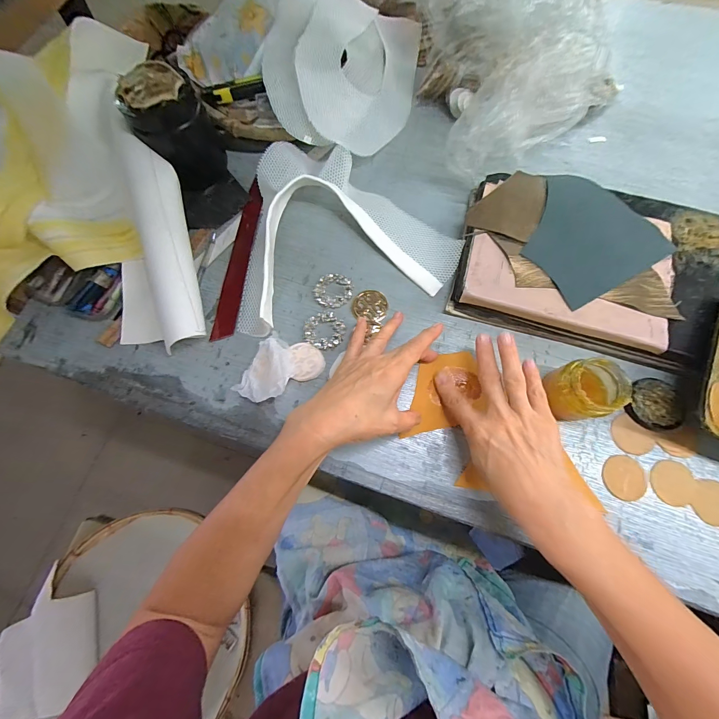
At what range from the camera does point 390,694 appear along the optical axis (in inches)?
8.95

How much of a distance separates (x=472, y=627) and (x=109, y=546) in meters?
0.582

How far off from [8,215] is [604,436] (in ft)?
2.447

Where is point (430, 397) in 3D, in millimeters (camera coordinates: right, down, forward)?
(83, 44, 375)

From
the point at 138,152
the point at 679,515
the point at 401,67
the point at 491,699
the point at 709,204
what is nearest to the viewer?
the point at 491,699

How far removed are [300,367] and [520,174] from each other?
37.9 cm

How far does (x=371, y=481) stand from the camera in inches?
13.68

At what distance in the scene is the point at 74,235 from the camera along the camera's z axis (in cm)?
38.5

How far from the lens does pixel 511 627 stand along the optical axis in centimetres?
35.4

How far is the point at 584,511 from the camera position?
0.249m

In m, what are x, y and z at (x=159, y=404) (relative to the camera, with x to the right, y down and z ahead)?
(-0.241, 0.055, 0.384)

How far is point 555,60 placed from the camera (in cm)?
36.4

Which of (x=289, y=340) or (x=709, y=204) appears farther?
(x=709, y=204)

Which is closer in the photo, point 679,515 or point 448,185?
point 679,515

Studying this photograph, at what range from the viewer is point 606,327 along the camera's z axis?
1.154 feet

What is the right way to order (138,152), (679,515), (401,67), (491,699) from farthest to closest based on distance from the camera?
(401,67) → (138,152) → (679,515) → (491,699)

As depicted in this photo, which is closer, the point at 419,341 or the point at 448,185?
the point at 419,341

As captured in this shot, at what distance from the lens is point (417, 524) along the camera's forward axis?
0.559 meters

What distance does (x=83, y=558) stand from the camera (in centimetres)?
52.5

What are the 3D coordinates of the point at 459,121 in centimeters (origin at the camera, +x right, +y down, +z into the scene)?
(12.4, -29.5, 39.4)

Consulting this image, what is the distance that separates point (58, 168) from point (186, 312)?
28.5cm

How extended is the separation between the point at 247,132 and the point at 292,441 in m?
0.441

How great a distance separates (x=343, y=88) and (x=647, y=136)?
18.35 inches
